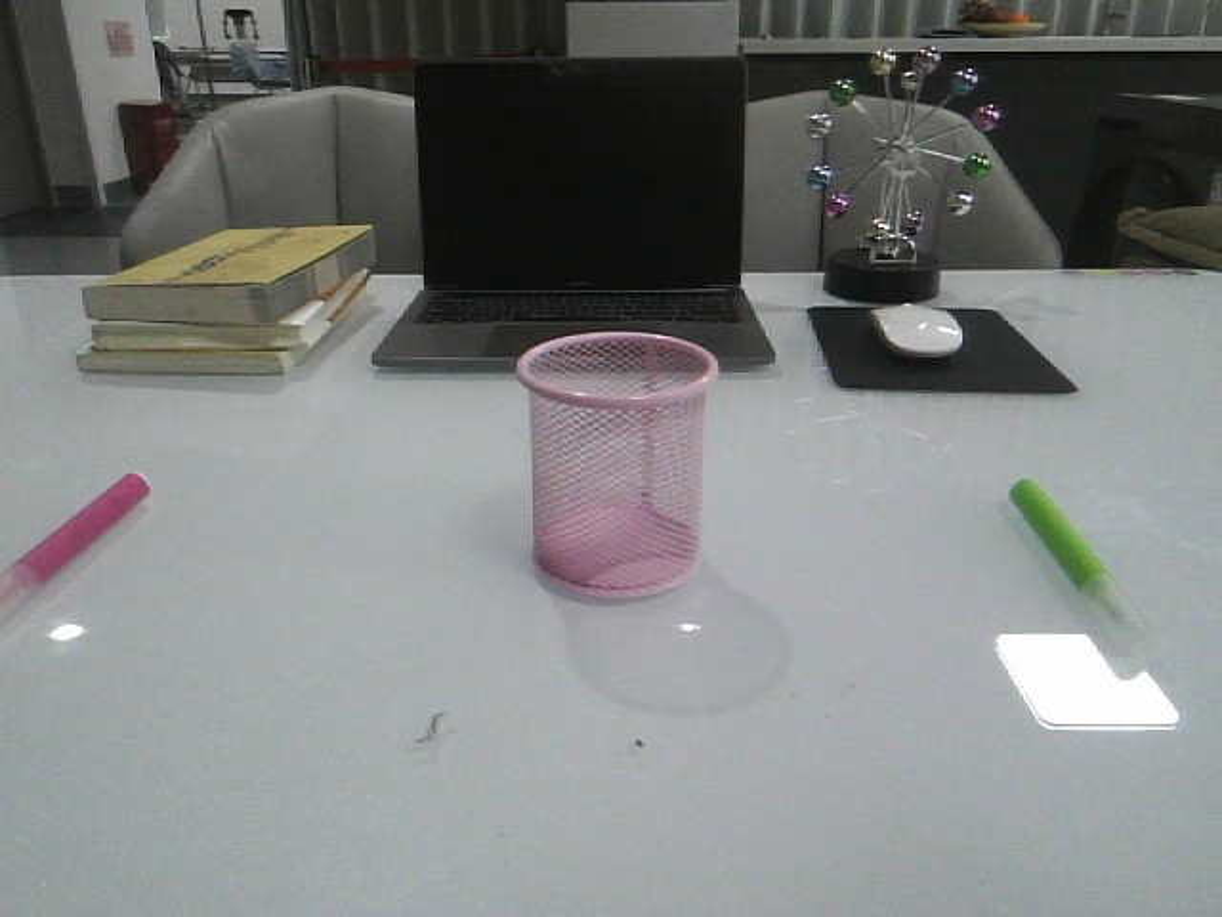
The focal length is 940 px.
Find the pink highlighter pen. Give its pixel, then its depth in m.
(134, 488), 0.500 m
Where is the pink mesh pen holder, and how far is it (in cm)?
(619, 419), 38.5 cm
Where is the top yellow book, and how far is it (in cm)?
(268, 276), 71.9 cm
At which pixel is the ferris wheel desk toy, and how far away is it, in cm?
(898, 134), 85.2 cm
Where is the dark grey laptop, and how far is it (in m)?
(560, 195), 0.868 m
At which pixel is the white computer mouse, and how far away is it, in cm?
(907, 331), 70.5 cm
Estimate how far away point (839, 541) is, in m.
0.47
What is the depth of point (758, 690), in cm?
36.8
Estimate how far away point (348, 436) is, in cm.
59.7
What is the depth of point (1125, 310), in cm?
84.4
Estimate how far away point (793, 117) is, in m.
1.15
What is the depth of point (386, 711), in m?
0.36
